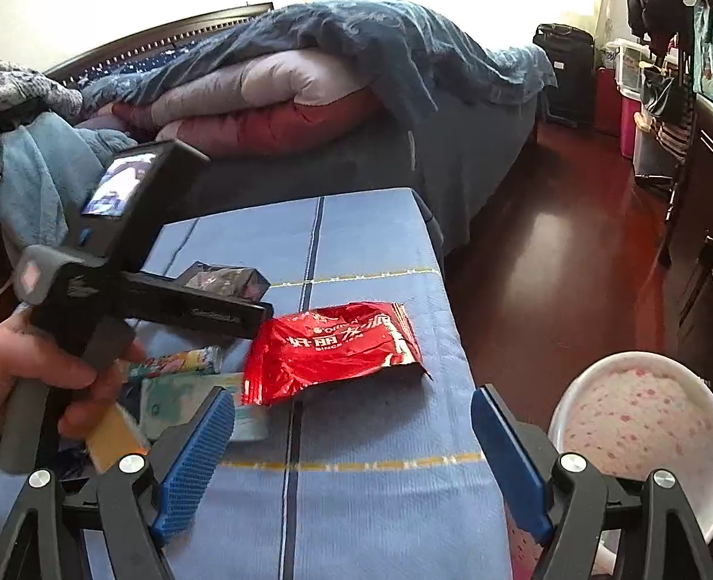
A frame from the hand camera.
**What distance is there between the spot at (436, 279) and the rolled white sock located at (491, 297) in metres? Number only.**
Can't see any rolled white sock.

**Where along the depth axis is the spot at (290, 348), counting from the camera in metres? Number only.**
0.209

